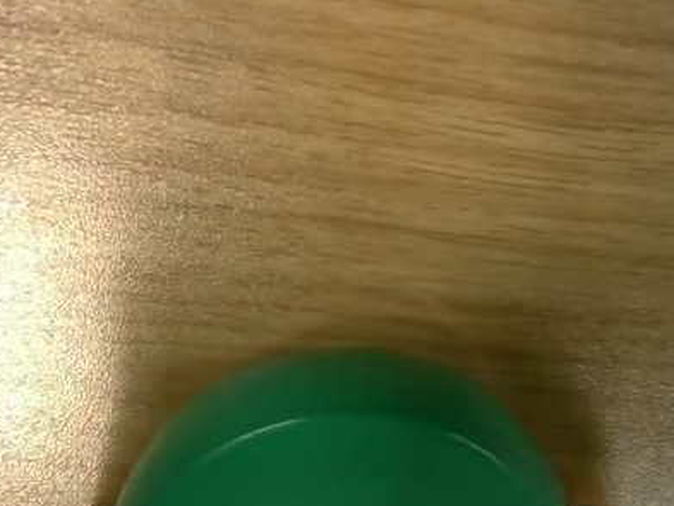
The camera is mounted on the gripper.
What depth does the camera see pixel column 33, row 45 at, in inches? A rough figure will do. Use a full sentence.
Looking through the camera, pixel column 33, row 45 is about 3 inches away.
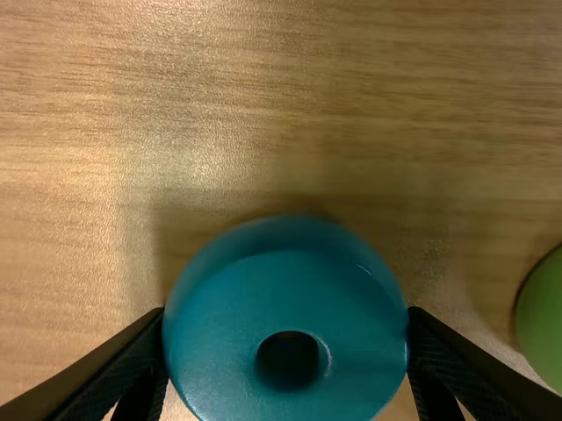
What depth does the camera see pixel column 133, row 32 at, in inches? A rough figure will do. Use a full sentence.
Looking through the camera, pixel column 133, row 32 is about 3 inches away.
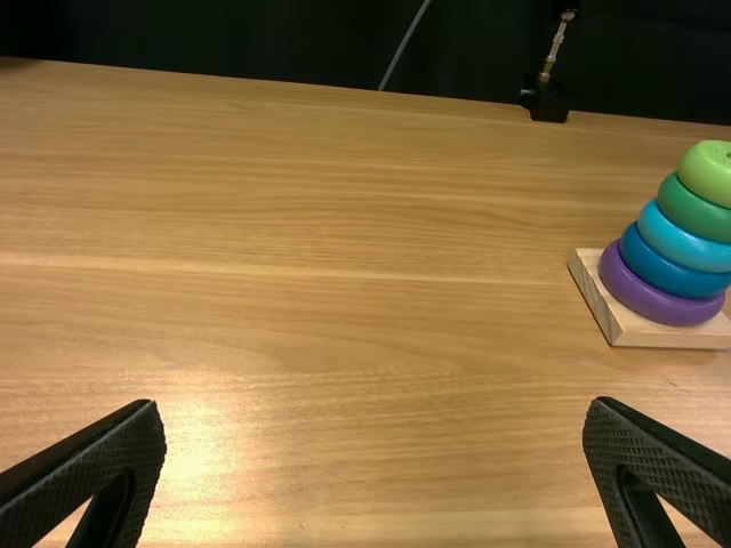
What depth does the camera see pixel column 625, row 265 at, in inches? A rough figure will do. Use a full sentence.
Looking through the camera, pixel column 625, row 265 is about 12 inches away.
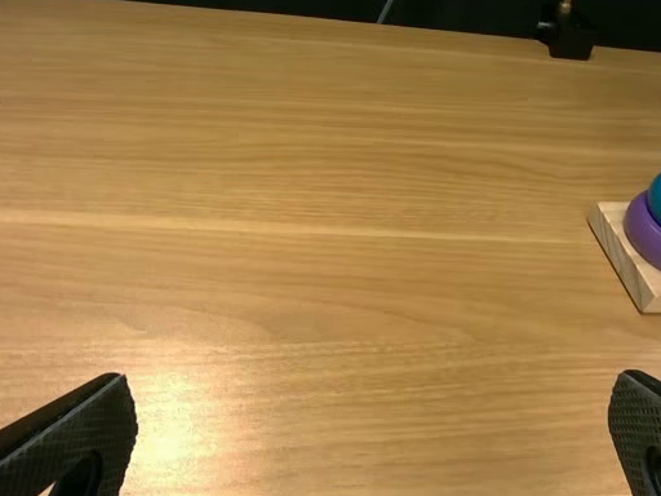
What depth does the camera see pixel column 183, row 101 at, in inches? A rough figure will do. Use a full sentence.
Looking through the camera, pixel column 183, row 101 is about 16 inches away.
